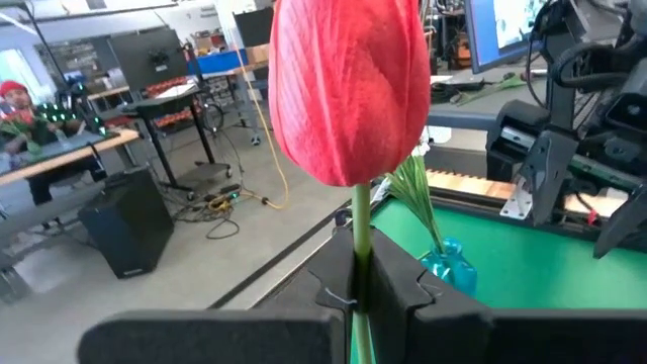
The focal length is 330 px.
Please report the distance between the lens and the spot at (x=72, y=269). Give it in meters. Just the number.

2.498

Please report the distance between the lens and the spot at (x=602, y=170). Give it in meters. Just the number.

0.271

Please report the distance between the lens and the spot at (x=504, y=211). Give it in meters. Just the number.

0.721

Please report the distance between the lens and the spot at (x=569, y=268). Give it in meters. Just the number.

0.575

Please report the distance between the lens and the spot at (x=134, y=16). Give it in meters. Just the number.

4.798

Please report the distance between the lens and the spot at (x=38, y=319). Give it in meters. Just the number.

2.047

